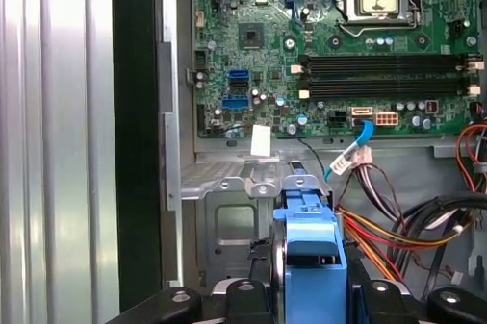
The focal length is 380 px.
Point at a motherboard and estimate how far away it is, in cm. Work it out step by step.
Pixel: (335, 15)
Edge pixels: (194, 8), (477, 8)
Size in the image = 477 - 194 = 283 px
Physical size ≈ 24.6 cm
Distance = focal length · physical size / size in the image = 380 · 24.6 / 283 = 33.0 cm
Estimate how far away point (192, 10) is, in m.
0.322
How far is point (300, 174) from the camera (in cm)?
19.0
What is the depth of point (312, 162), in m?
0.336
